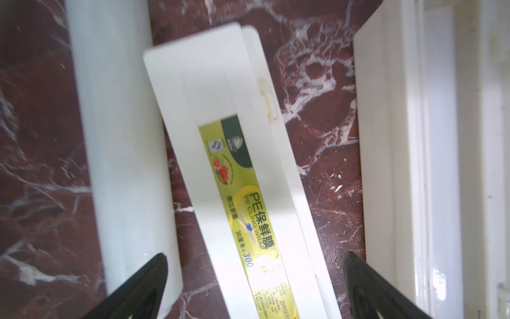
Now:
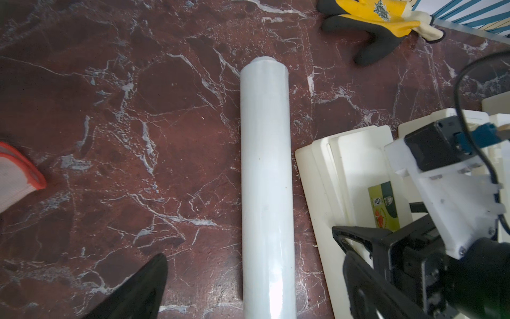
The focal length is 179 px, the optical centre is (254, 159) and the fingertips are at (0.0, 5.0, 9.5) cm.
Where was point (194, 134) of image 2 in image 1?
[56, 86]
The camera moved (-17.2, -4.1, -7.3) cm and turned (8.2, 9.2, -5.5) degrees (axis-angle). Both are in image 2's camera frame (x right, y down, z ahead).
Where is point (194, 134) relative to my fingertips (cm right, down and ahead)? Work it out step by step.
Match in image 1: (56, 86)
Lens distortion: small
With the camera's turn undone = (56, 86) rotated by (-8.2, -9.2, 5.5) degrees = (3, 80)
Shift in x = 3 - 194 = -191 px
Pixels from centre = 3 - 254 = -251 px
Depth = (focal length · move right - pixels from centre · move ahead) / shift = (179 · (-17.2) - (-251) · (-7.3)) / (-191) = (-3078.8 - 1832.3) / (-191) = -4911.1 / (-191) = 25.7 cm
Right of the camera ≈ -8.7 cm
Down from the camera ≈ -3.4 cm
From the fingertips = (right, down, depth) - fingertips = (-8.7, -3.4, 25.7) - (0.0, 5.0, 9.5) = (-8.7, -8.4, 16.2) cm
Is that point where the fingertips would close? no
